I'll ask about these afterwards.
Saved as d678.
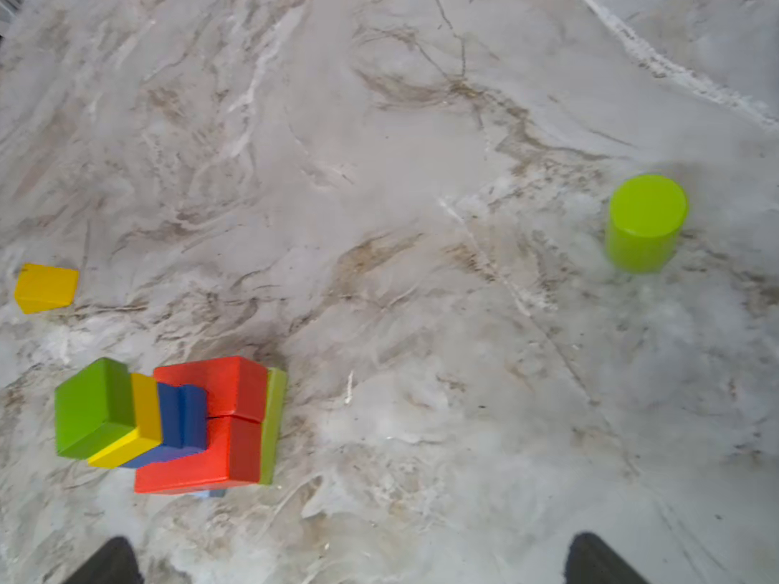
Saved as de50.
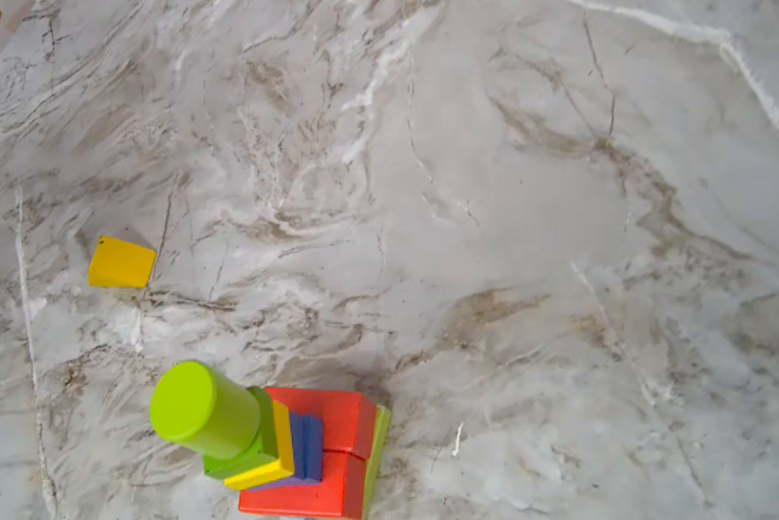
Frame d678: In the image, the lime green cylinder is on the right.
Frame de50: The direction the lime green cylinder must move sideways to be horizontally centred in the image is right.
